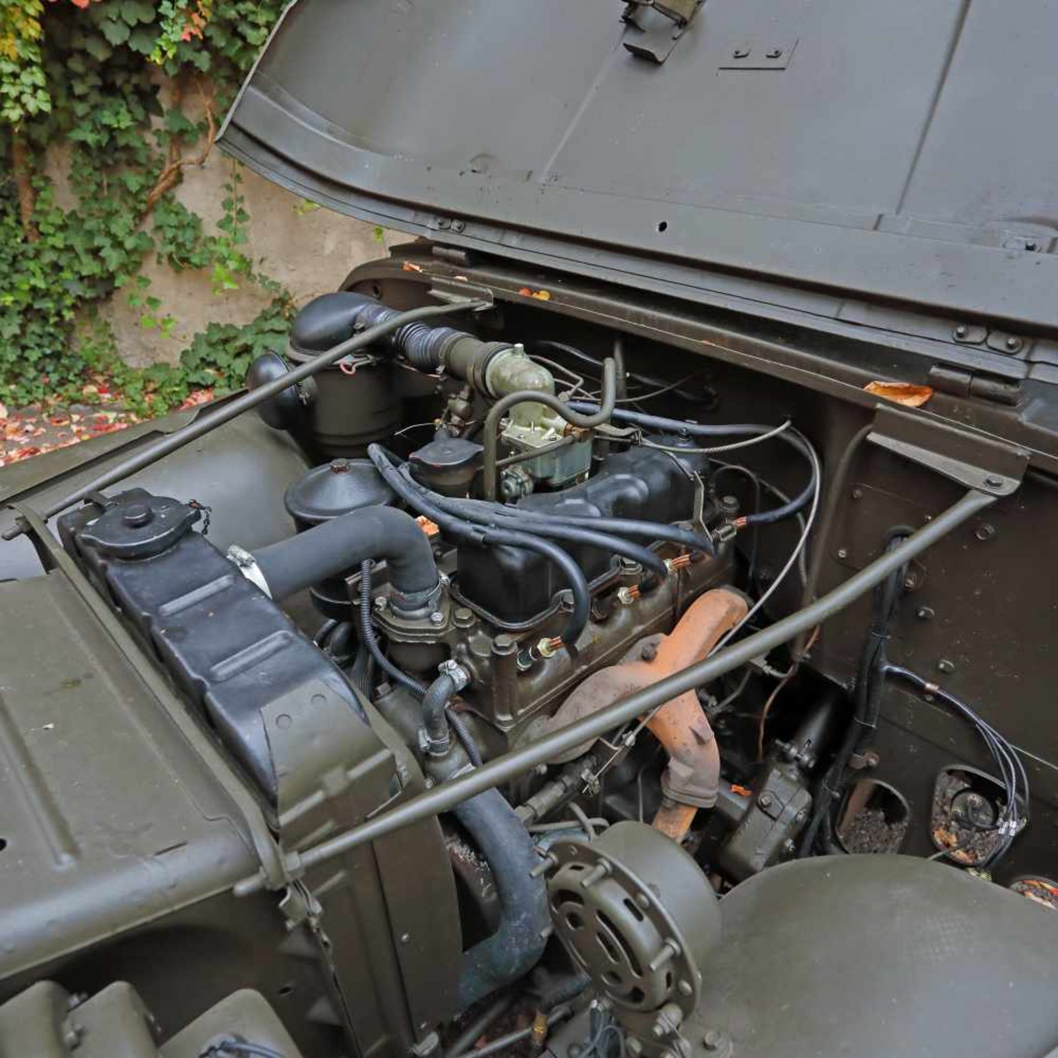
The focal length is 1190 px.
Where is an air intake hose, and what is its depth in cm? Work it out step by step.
Location: (400, 342)
Endpoints: (298, 314), (548, 376)
Span in the image = sqrt((548 - 298)^2 + (376 - 314)^2) = 258 px
True span: about 27.6 cm
Depth = focal length * true span / span in the image = 1190 * 27.6 / 258 = 127.3 cm
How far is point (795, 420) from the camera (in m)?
1.181
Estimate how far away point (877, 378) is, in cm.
103.4
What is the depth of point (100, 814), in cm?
80.2
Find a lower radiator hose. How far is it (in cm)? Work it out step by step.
Location: (512, 899)
Endpoints: (497, 792), (503, 984)
Span in the image = sqrt((503 - 497)^2 + (984 - 792)^2) = 192 px
True span: about 17.1 cm
Depth = focal length * true span / span in the image = 1190 * 17.1 / 192 = 106.0 cm
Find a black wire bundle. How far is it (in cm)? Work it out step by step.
Location: (871, 713)
Endpoints: (886, 535), (982, 865)
Span in the image = sqrt((982 - 886)^2 + (865 - 535)^2) = 344 px
True span: about 31.6 cm
Depth = focal length * true span / span in the image = 1190 * 31.6 / 344 = 109.3 cm
